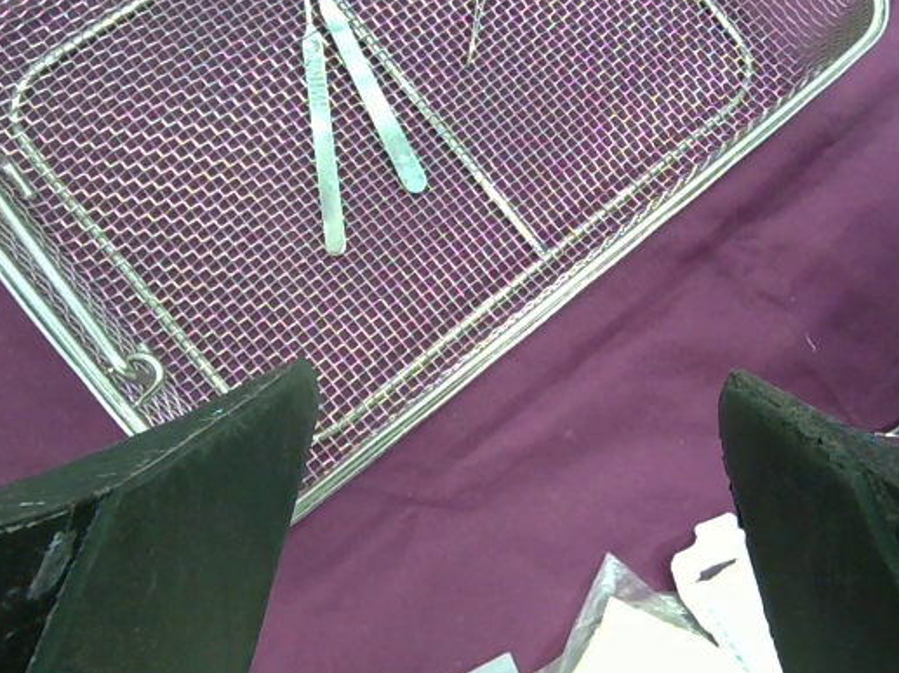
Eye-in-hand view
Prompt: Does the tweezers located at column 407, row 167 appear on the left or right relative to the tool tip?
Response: left

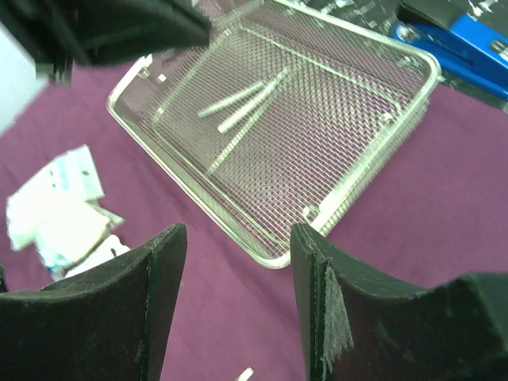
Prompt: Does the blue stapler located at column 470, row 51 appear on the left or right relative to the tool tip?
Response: right

